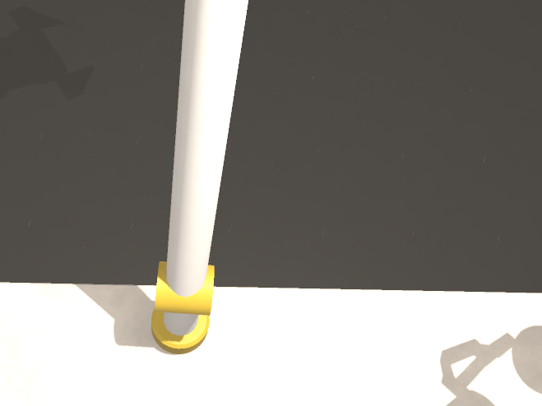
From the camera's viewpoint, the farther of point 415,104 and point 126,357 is point 415,104.
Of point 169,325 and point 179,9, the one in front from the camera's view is point 169,325.
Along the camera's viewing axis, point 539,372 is 94.3 cm out.
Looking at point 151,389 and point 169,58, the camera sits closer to point 151,389.
